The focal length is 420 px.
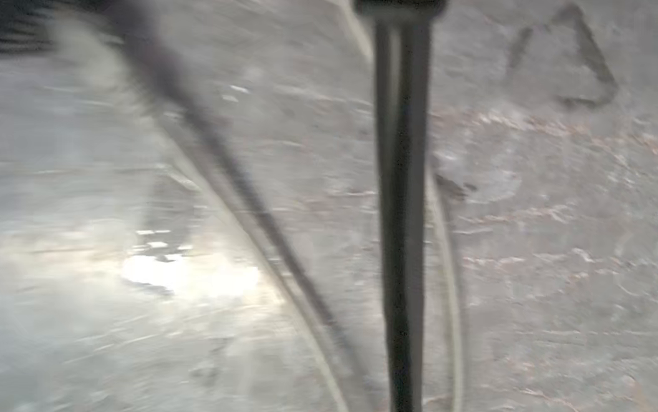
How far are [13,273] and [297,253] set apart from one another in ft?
0.366

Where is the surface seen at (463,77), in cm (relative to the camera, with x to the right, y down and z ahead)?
(5.2, -4.6, 15.8)

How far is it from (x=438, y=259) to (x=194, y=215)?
10.5cm

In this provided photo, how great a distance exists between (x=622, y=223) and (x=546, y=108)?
0.068 meters

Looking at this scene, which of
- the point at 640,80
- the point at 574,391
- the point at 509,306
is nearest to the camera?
the point at 640,80

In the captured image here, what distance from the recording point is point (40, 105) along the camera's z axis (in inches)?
6.56

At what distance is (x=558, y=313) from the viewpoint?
19.5 centimetres

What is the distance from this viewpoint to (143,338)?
0.201 m

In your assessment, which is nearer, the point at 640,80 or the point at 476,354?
the point at 640,80

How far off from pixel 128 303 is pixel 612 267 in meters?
0.223

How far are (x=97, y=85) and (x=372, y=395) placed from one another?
0.173 metres

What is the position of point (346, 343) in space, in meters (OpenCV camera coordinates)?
(0.010, 0.063, 0.202)

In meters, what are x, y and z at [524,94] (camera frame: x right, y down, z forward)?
(0.078, -0.041, 0.159)

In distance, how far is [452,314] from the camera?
0.194m

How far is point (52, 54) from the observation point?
0.528 feet

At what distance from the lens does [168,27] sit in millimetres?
156

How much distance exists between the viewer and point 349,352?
8.03 inches

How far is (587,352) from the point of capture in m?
0.204

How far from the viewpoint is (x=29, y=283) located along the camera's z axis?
192mm

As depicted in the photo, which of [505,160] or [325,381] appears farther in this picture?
[325,381]

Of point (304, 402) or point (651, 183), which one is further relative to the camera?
point (304, 402)

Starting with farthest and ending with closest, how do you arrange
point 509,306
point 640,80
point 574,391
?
point 574,391
point 509,306
point 640,80

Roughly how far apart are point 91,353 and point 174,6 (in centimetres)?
14.4
